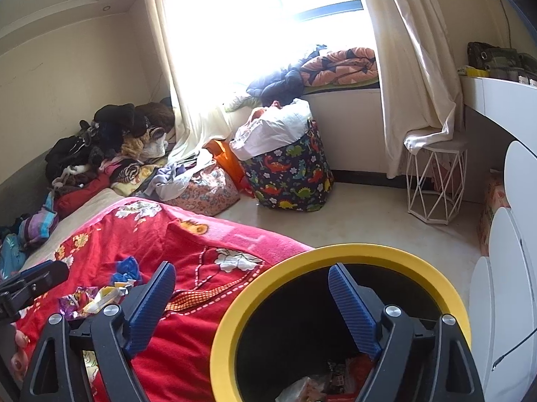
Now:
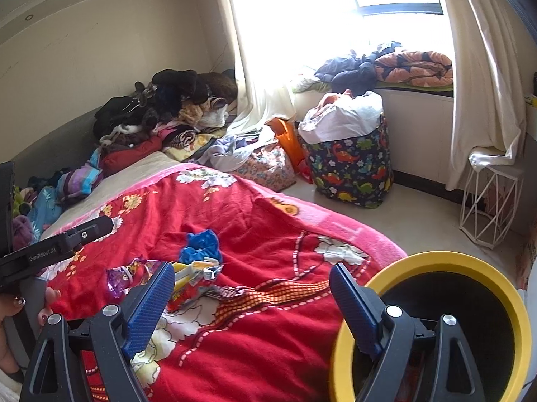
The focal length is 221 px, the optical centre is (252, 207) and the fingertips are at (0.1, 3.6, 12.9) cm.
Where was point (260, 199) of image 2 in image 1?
[171, 224]
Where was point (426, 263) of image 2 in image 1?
[316, 259]
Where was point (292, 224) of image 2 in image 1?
[196, 242]
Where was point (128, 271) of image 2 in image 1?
[74, 298]
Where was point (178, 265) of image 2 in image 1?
[108, 288]
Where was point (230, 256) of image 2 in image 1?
[147, 276]
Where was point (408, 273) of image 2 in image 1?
[296, 271]
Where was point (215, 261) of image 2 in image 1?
[133, 281]
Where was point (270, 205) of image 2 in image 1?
[179, 228]
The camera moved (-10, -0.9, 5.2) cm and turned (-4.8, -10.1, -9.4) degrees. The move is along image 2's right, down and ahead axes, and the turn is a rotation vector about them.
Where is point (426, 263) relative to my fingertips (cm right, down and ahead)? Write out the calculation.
Match in image 1: (316, 259)
Lens distortion: too large to triangulate
Depth ≈ 20.6 cm
Right of the camera ≈ 21.8 cm
Down from the camera ≈ 7.1 cm
Offset = (right, down, depth) − fingertips = (21.8, 7.1, 20.6) − (0.1, 3.6, 12.9) = (21.7, 3.5, 7.7) cm
If I closed now, would that point be between the fingertips? no
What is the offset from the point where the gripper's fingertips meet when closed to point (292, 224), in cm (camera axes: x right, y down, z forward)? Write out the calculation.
Match in image 1: (196, 242)
Lens distortion: small
With the camera's turn undone = (196, 242) rotated by (4.8, 10.1, 9.4) degrees = (233, 216)
Shift in x = 233 − 292 = -59 px
Pixels from centre = 233 − 252 = -19 px
Depth = (focal length × move right − pixels from centre × move ahead) ÷ shift = (221 × (-10) − (-19) × 5.2) ÷ (-59) = (-2210 − (-98.8)) ÷ (-59) = -2111.2 ÷ (-59) = 35.8 cm
Right of the camera = (x − centre x) × depth ÷ focal length = (292 − 252) × 35.8 ÷ 221 = 6.5 cm
Down from the camera = (y − centre y) × depth ÷ focal length = (224 − 207) × 35.8 ÷ 221 = 2.8 cm
Offset = (right, down, depth) − fingertips = (6.5, 2.8, 35.8) − (0.1, 3.6, 12.9) = (6.4, -0.8, 22.9) cm
If I closed now, would that point be between the fingertips? no
